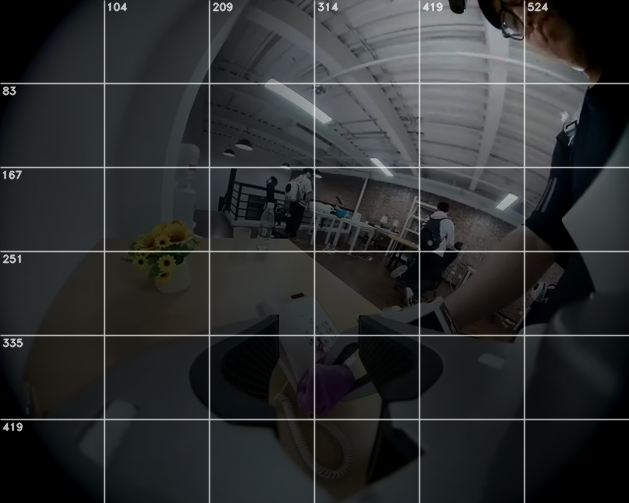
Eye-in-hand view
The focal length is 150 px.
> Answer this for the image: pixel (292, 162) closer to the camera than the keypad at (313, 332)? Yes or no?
no
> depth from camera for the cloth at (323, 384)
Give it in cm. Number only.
15.0
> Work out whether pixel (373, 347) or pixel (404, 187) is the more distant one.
pixel (404, 187)
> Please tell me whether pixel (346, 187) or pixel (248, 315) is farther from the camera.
pixel (346, 187)
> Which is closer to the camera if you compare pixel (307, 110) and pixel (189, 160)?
pixel (189, 160)
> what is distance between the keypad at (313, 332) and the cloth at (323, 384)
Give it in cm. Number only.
15.0
